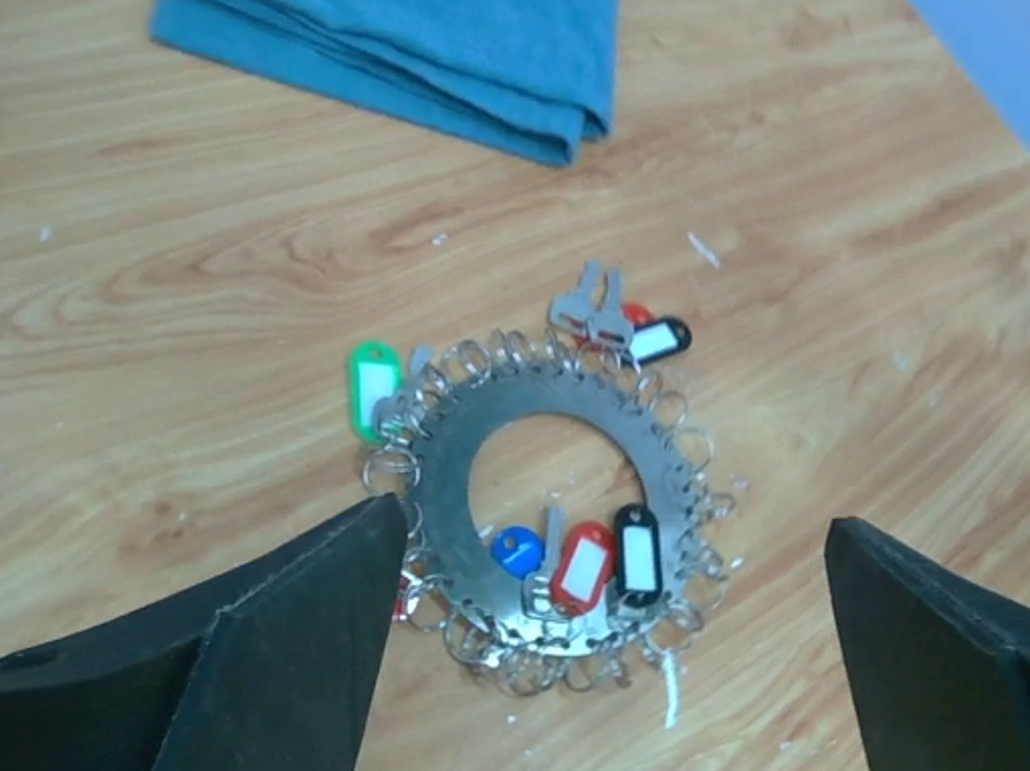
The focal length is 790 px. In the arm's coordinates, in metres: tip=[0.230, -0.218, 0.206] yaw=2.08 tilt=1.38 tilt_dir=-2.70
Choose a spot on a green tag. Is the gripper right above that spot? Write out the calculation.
Green tag: pixel (370, 386)
Where the gripper would land: (431, 692)
Offset right in the picture ≈ -0.045 m
Offset up in the picture ≈ 0.124 m
Picture right, in the arm's axes = (cos(yaw), sin(yaw)) = (cos(2.08), sin(2.08)) = (-0.487, 0.873)
Picture up, in the arm's axes = (-sin(yaw), cos(yaw)) = (-0.873, -0.487)
Move = offset right * picture right + offset up * picture up = -0.045 * (-0.487, 0.873) + 0.124 * (-0.873, -0.487) = (-0.086, -0.100) m
Goal = tip + move = (0.230, -0.218) + (-0.086, -0.100) = (0.144, -0.318) m
Length of the move = sqrt((-0.086)^2 + (-0.100)^2) = 0.132 m
Lined up (within 0.02 m)? 0.132 >= 0.02, so no
